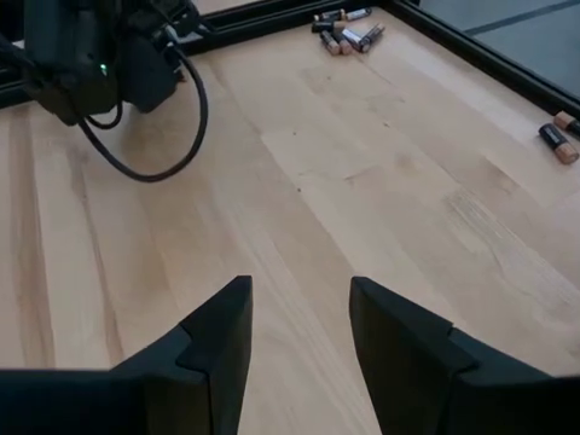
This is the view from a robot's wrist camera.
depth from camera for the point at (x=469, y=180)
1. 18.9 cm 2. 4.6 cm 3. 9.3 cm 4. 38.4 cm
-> 4
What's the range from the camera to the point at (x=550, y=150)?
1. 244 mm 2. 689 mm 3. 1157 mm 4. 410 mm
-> 4
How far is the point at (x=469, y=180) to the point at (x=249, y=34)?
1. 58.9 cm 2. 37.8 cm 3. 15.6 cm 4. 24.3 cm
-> 2
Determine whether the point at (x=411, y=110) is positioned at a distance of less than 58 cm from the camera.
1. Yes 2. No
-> 1
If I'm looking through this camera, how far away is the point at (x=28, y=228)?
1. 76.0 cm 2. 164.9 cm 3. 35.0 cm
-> 3
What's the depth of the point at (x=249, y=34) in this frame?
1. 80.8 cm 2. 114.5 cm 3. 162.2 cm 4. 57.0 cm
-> 4
